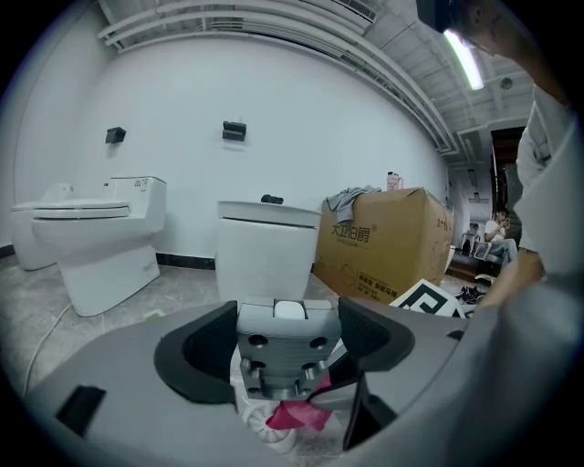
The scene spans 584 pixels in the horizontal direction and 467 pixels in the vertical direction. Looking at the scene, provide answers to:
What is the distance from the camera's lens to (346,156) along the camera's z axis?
1143 mm

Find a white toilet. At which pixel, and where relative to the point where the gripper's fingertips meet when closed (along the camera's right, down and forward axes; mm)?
(265, 259), offset (-59, 2, 200)

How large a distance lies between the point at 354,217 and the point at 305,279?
56.9cm

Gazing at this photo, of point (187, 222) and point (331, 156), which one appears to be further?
point (331, 156)

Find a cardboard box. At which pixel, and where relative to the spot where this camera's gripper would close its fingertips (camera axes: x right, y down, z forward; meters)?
[384,242], offset (0.445, -0.021, 0.464)

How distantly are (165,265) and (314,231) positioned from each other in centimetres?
113.7

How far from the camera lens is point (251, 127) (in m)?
0.892

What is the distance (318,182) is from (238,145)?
70.3cm

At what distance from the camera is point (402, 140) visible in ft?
4.394

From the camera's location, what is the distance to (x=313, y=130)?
3.363ft

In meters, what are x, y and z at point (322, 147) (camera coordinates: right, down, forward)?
(0.298, -0.772, 1.070)

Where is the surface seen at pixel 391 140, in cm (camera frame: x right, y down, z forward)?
(129.1, -119.4, 128.0)

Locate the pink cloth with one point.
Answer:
[298, 415]

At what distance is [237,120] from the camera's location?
32.20 inches

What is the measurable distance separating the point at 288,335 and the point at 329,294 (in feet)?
3.033

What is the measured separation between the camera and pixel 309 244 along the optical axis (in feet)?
1.189

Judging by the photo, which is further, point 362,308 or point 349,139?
point 349,139

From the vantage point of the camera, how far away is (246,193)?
0.966 m

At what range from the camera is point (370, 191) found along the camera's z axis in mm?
725

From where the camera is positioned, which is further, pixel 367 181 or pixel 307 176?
pixel 367 181

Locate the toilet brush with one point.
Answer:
[265,430]
